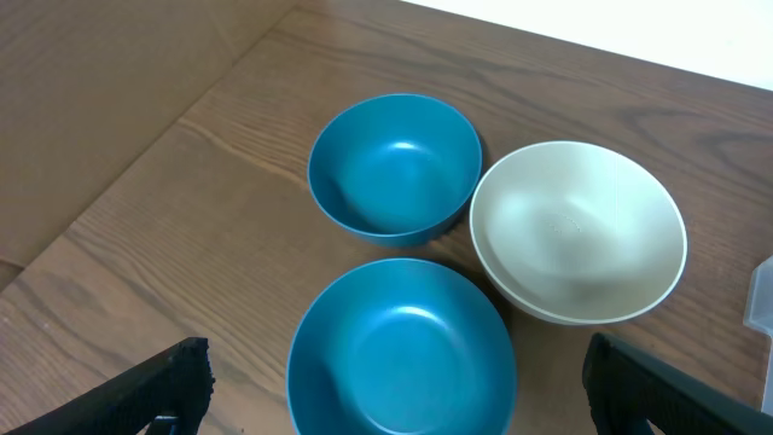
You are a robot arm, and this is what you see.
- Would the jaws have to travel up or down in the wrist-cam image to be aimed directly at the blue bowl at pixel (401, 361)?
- Down.
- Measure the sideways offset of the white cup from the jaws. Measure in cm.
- Right 18.6cm.
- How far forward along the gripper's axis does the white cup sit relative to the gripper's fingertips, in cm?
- 27.1cm.
